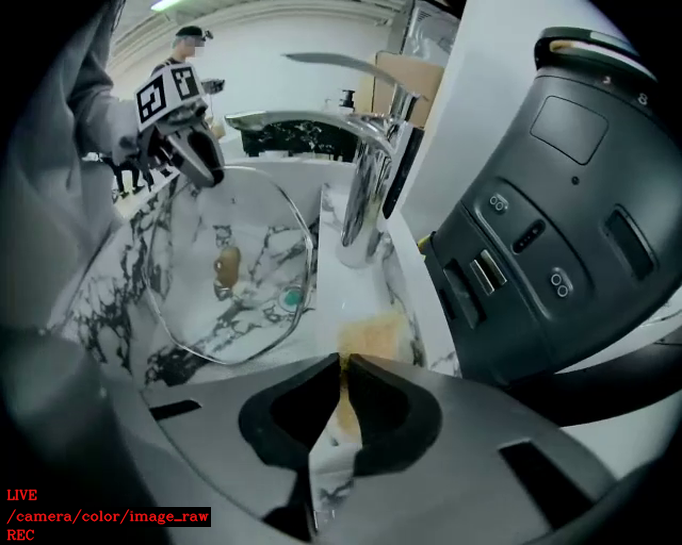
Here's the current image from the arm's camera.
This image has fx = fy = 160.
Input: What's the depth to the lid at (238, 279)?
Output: The distance between the lens and the lid at (238, 279) is 28.9 centimeters.
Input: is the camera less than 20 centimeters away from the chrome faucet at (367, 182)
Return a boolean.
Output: True
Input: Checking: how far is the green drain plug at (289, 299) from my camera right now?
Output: The camera sees the green drain plug at (289, 299) at a depth of 29.4 centimeters.
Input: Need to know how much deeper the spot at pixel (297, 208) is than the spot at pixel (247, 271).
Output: The offset in depth of the spot at pixel (297, 208) relative to the spot at pixel (247, 271) is 5.2 centimeters.
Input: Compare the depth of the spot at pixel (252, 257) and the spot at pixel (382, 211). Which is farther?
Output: In terms of distance to the camera, between the spot at pixel (252, 257) and the spot at pixel (382, 211) the larger belongs to the spot at pixel (252, 257).
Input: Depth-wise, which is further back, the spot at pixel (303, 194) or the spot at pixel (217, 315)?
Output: When the spot at pixel (303, 194) and the spot at pixel (217, 315) are compared by camera distance, the farther is the spot at pixel (303, 194).
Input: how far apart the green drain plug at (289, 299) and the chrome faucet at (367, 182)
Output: Measured point to point, the green drain plug at (289, 299) and the chrome faucet at (367, 182) are 24.7 centimeters apart.
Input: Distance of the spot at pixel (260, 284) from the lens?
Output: The distance between the lens and the spot at pixel (260, 284) is 29.8 centimeters.
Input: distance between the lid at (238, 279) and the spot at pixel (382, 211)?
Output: Going straight from the lid at (238, 279) to the spot at pixel (382, 211) covers 30.0 centimeters.
